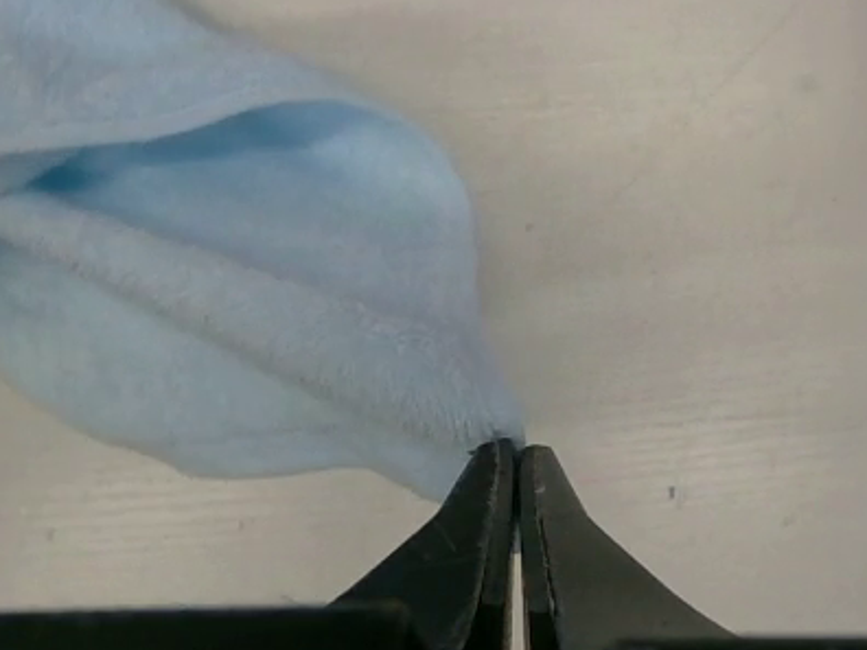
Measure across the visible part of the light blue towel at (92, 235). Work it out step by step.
Actual size ≈ 12.7 cm
Opposite edges: (0, 370), (229, 36)
Size in pixels = √((229 - 0)² + (370 - 36)²) = 405 px
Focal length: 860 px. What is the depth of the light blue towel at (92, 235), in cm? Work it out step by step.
Distance = focal length × actual size / size in pixels = 860 × 12.7 / 405 = 27.0 cm
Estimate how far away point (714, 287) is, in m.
0.29
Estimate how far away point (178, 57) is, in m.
0.24
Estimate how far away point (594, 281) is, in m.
0.29
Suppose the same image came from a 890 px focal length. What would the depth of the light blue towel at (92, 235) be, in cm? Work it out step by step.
Distance = focal length × actual size / size in pixels = 890 × 12.7 / 405 = 27.9 cm
